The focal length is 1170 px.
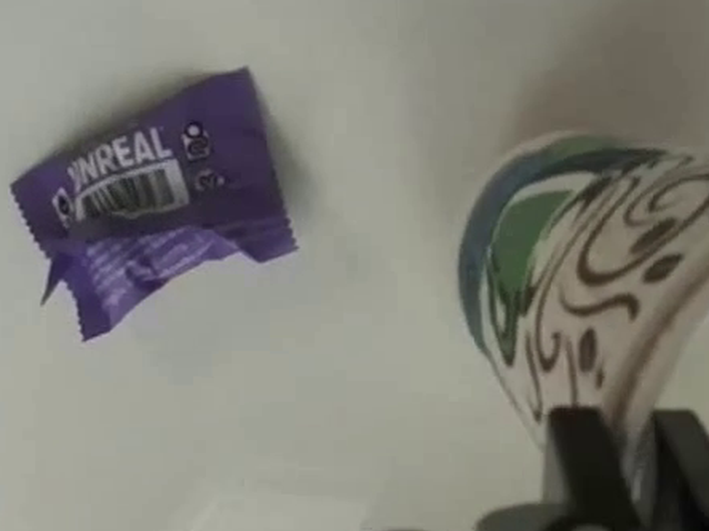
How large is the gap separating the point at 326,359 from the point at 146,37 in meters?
0.096

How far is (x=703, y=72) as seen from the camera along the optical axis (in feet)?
0.920

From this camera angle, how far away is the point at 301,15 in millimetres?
297

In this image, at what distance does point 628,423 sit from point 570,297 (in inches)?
1.56

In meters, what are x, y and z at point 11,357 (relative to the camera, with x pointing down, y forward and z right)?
(0.027, 0.341, -0.098)

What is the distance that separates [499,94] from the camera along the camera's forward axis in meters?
0.292

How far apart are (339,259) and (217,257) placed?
32 millimetres

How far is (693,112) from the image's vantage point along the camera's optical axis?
0.929 feet

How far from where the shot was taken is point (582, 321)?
0.634ft

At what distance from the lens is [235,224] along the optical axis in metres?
0.298

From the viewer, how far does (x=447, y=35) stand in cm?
29.1

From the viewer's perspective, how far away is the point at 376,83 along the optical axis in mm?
298

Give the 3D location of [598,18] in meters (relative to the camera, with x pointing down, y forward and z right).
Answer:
(-0.058, 0.282, 0.058)

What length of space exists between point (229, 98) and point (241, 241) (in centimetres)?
3.6

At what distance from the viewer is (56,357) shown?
33.8 cm

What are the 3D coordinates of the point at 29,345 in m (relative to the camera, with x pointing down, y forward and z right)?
(0.023, 0.338, -0.092)
